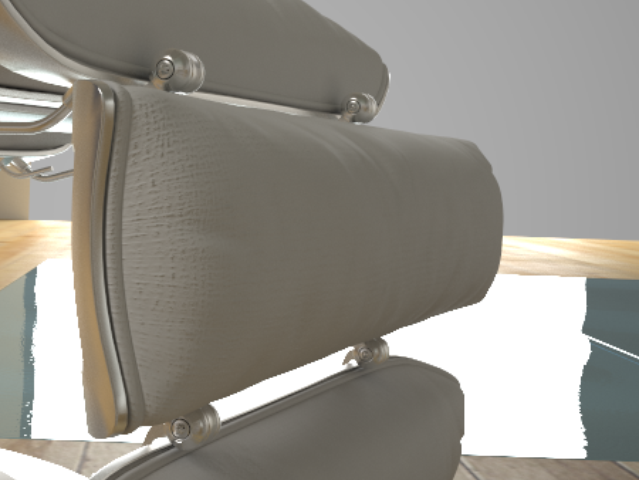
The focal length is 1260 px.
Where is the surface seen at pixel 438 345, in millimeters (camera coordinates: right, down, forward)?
(189, 170, 2096)

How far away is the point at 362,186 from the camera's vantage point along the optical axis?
564mm

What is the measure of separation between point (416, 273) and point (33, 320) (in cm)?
160

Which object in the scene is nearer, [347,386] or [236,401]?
[347,386]

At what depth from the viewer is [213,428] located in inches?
22.4

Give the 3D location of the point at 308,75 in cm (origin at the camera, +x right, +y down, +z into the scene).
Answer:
(-1, -10, 79)

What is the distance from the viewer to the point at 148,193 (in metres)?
0.43

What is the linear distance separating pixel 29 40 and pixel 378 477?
35 cm

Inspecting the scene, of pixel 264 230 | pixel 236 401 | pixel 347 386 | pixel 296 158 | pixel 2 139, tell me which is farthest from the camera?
pixel 236 401

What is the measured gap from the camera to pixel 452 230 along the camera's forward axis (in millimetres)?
725

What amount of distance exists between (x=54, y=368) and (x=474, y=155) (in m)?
0.95

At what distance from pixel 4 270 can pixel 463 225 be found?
257cm

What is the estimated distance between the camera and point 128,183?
0.43 meters

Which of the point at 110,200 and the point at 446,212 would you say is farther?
the point at 446,212

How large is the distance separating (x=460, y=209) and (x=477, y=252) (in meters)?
0.05

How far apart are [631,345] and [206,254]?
1.88 m

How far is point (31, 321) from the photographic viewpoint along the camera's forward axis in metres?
2.15

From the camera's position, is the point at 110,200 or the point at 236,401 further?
the point at 236,401

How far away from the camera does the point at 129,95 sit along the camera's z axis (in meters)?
0.43

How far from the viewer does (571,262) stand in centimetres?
452

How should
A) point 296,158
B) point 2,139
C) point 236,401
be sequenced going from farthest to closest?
point 236,401 → point 2,139 → point 296,158

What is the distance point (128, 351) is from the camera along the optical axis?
0.43 m

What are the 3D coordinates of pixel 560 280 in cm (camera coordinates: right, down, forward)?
(66, 11, 363)
